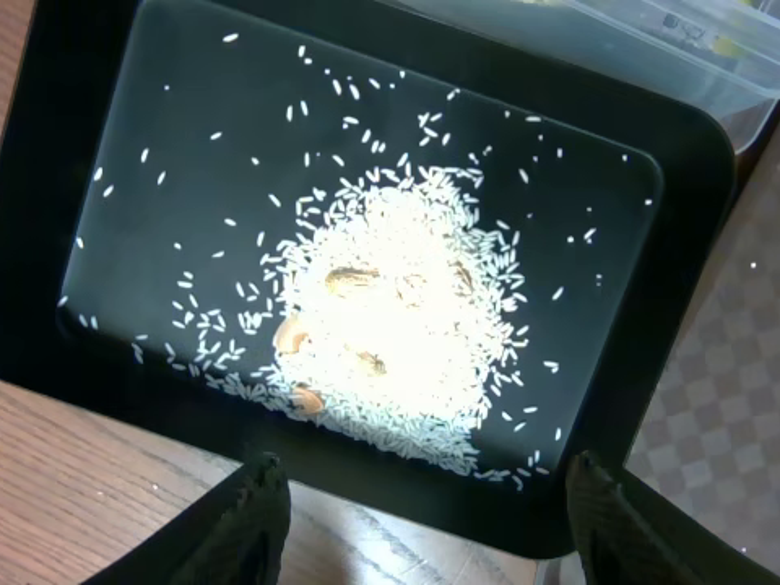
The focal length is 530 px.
what's the forward distance to the black tray near (26, 343) from the fingertips along the tool axis
a) 2.9 inches b) 4.9 inches
b
Estimate the left/right move needed to align the gripper with the black tray near (26, 343).
a) 6.8 inches left b) 6.8 inches right
a
